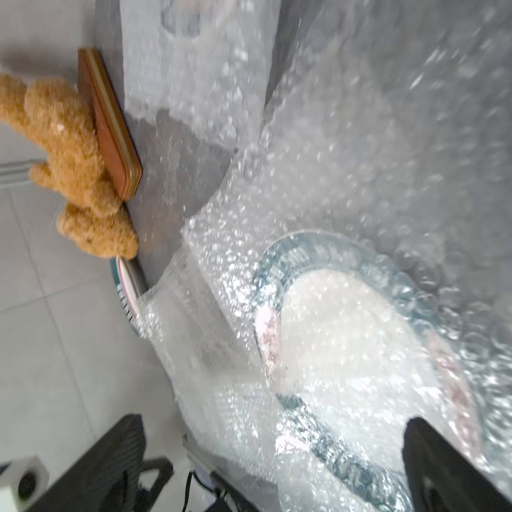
[request] How far does the bubble wrap located at <198, 65> sit from the gripper fingertips?
A. 38.2 centimeters
B. 21.7 centimeters
[reply] B
